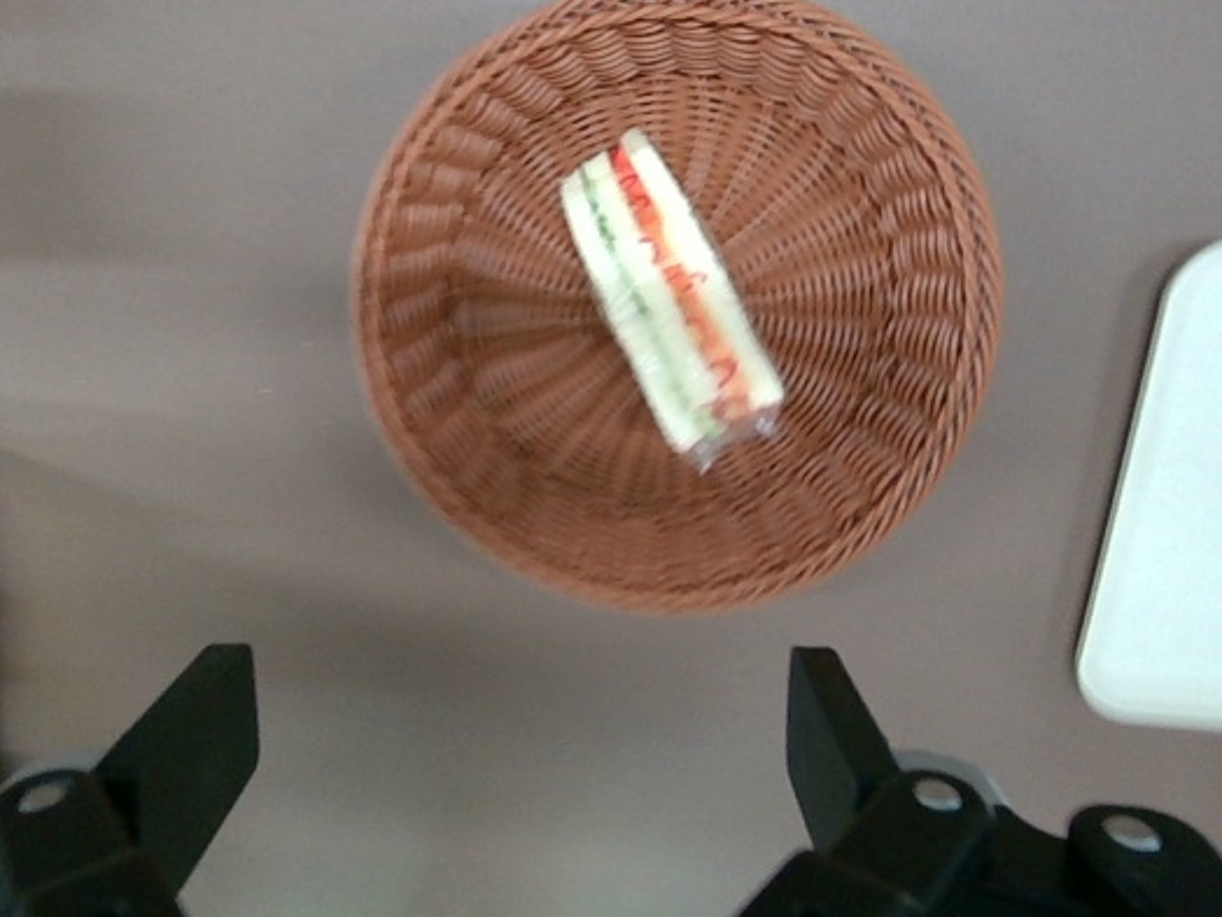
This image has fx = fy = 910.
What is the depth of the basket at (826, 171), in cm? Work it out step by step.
Actual size ≈ 28.8 cm
Opposite edges: (355, 296), (999, 296)
Size in pixels = 999 − 355 = 644 px
Depth = focal length × actual size / size in pixels = 910 × 28.8 / 644 = 40.7 cm
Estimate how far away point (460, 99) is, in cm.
38.7
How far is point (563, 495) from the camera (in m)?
0.47
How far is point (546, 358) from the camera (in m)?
0.46
